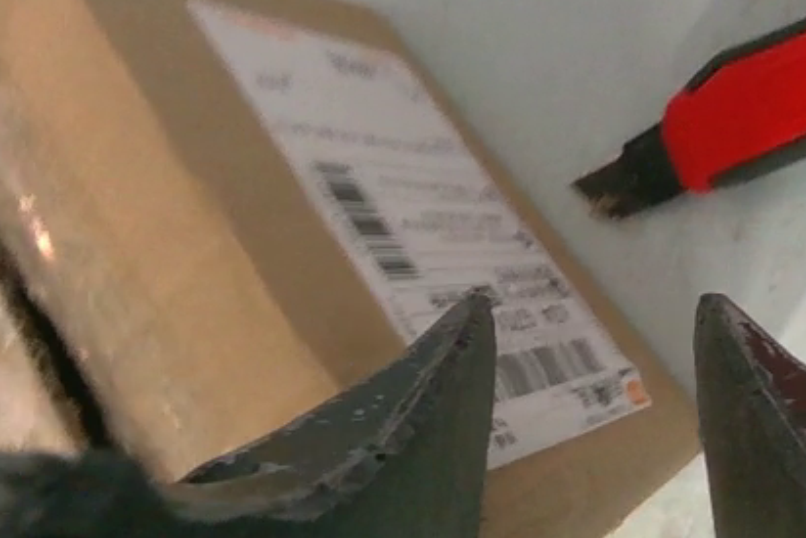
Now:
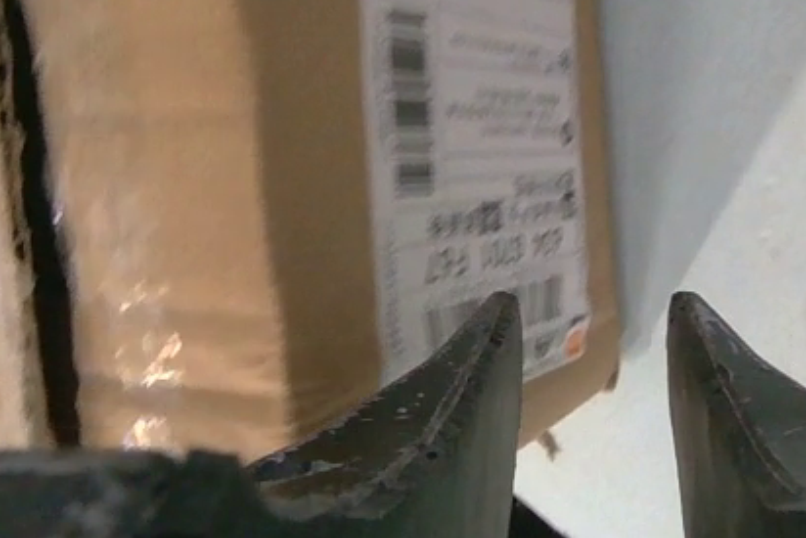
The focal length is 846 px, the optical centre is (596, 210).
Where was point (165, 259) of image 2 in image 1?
out of view
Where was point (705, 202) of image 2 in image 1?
hidden
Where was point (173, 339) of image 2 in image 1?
out of view
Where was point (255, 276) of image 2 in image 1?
out of view
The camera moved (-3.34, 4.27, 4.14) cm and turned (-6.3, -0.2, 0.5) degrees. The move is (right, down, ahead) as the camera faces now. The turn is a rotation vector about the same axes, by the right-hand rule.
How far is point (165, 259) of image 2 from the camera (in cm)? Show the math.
Match in image 1: out of view, so can't triangulate
Depth ≈ 14.4 cm
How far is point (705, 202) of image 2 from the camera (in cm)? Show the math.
Match in image 1: hidden, so can't triangulate
Depth ≈ 22.0 cm
